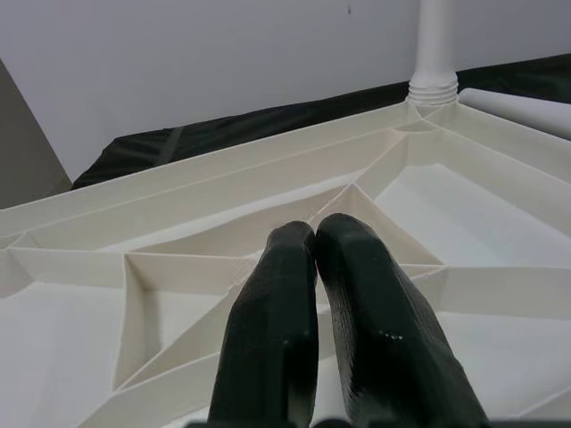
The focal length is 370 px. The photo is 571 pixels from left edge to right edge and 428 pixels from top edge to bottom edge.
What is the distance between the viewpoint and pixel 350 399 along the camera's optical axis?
2.81 inches

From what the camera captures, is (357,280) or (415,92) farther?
(415,92)

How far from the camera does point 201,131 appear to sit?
55.0cm

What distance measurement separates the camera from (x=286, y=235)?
0.290 feet

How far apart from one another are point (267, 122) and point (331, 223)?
450 mm

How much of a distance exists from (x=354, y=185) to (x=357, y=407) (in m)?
0.16

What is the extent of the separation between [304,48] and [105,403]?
1.836ft

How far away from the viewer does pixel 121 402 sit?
0.12m

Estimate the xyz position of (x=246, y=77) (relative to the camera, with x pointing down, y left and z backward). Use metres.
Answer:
(-0.223, 0.064, -0.591)

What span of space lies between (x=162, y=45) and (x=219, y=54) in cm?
8.8

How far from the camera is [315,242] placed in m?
0.09

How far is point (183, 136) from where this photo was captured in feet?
1.82

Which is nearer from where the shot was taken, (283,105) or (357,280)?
(357,280)

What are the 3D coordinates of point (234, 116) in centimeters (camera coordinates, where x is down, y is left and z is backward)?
(-15.6, 8.3, -58.2)

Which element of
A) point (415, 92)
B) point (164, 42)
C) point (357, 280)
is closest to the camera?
point (357, 280)

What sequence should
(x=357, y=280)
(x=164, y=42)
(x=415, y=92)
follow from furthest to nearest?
(x=164, y=42) > (x=415, y=92) > (x=357, y=280)

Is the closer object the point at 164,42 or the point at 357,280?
the point at 357,280

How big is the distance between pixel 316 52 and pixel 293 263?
566 millimetres

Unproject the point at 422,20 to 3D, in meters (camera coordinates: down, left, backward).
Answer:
(-0.161, -0.113, -0.299)

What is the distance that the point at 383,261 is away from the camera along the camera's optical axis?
0.232 ft

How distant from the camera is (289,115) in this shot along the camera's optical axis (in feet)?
1.72

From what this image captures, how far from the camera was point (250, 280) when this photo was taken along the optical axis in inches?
2.86

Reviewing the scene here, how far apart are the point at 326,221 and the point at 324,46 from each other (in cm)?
54.3
